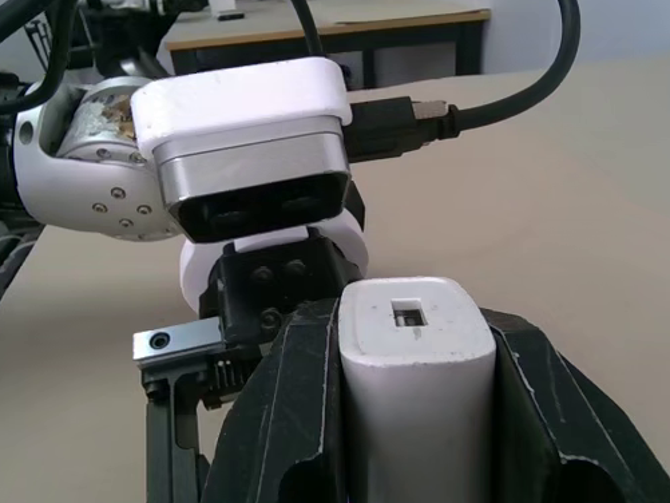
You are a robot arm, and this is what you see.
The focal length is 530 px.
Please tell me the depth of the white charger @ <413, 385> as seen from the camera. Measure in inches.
2.7
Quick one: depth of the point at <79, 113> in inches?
8.8
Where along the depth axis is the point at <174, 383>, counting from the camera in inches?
6.1
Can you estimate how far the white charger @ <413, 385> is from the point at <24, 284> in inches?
12.6
